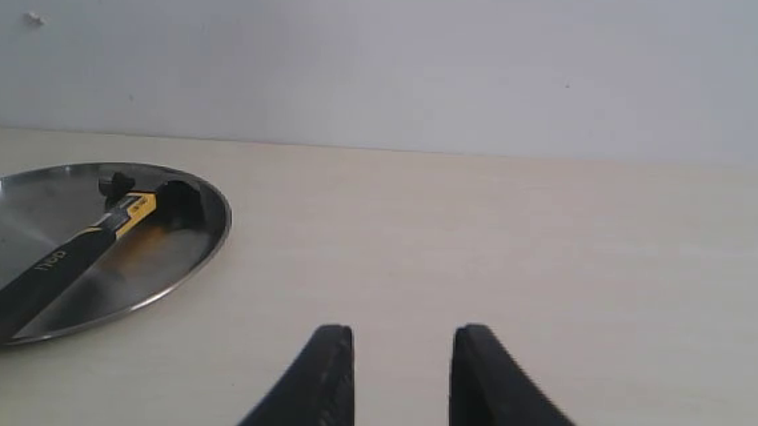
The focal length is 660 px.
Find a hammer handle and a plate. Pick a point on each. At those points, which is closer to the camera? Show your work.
Hammer handle: pixel (9, 309), depth ≈ 39.9 cm
Plate: pixel (31, 212), depth ≈ 55.5 cm
Compare the depths: 39.9 < 55.5
Closer: hammer handle
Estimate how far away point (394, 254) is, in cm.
51.9
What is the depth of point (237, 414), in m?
0.370
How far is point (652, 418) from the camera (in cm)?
37.4
